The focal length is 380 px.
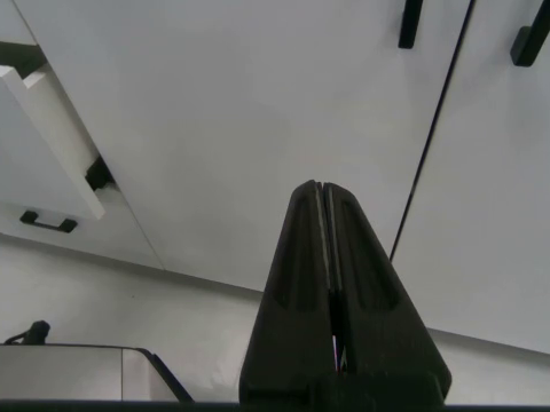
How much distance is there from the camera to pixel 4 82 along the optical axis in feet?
1.257

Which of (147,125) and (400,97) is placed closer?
(400,97)

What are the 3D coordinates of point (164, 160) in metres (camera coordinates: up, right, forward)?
(0.056, -0.137, 0.474)

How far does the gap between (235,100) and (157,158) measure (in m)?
0.154

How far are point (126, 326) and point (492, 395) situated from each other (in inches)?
27.56

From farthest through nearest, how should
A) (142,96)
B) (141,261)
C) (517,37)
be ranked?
(141,261), (142,96), (517,37)

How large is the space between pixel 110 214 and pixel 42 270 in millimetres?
372

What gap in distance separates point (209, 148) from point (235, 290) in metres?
0.438

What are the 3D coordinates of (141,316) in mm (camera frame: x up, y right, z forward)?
(-225, -270, 775)

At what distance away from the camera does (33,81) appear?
413 millimetres

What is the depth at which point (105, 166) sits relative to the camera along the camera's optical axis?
1.717 ft

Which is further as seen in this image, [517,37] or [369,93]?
[369,93]

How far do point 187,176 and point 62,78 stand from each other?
171 millimetres

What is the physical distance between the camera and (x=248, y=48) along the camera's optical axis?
1.076 ft

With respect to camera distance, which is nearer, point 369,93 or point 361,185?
point 369,93

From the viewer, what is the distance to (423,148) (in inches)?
14.45

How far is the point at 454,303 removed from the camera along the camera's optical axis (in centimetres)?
57.8

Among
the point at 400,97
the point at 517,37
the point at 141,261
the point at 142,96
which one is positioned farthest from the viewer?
the point at 141,261

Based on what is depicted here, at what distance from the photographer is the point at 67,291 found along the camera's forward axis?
32.32 inches

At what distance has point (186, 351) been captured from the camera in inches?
28.53

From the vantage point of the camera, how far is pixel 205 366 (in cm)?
70.5

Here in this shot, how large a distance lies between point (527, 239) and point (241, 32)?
1.287ft

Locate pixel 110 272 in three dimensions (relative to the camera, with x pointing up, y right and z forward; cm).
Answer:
(-14.8, -36.0, 84.1)
